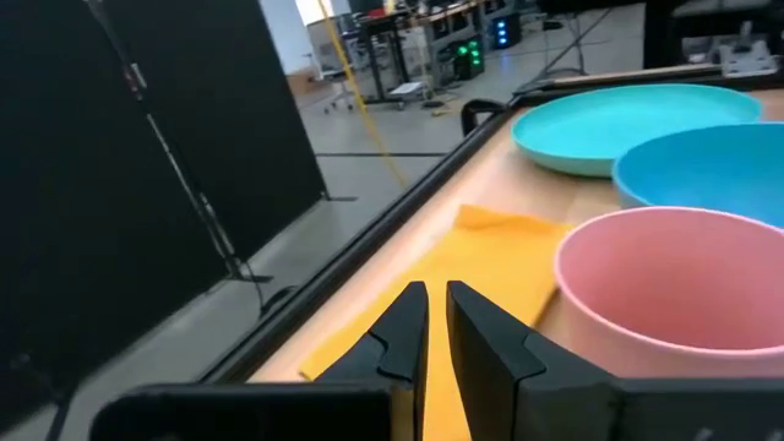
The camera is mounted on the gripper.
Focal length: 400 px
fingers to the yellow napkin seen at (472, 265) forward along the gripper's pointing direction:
19 cm
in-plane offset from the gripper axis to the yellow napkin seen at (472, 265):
right 5 cm, then down 8 cm
